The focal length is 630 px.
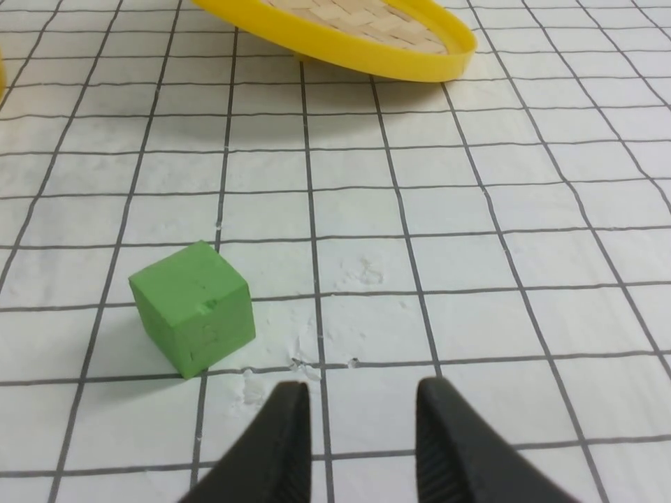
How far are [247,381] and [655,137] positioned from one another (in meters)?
0.281

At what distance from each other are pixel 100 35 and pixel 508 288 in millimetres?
356

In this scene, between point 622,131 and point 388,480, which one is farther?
point 622,131

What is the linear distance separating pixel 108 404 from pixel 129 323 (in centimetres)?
4.0

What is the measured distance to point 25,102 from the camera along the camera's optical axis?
0.403m

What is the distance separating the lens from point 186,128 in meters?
0.383

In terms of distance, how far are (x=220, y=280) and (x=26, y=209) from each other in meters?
0.144

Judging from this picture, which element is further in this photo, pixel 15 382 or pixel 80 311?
pixel 80 311

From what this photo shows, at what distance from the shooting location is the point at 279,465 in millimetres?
84

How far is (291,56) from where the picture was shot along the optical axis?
0.447 m

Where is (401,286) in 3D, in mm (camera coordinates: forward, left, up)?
(290, -30, -16)

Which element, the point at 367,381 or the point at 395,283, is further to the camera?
the point at 395,283

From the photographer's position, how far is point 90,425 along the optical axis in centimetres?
23.8

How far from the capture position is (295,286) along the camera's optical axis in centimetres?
29.0

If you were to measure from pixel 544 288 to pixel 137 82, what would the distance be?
0.292m

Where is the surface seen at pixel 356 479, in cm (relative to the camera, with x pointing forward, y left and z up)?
(22.3, -0.8, -8.1)

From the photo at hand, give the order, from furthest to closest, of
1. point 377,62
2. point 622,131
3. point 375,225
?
point 622,131, point 377,62, point 375,225

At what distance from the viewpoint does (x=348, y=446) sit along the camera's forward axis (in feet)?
0.760

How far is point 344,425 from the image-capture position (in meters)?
0.238

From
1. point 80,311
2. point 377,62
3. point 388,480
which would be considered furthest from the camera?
point 377,62

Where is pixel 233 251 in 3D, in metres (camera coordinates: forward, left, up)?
(0.306, 0.049, 0.000)

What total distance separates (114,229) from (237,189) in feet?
0.216

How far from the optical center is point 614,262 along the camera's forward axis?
300mm
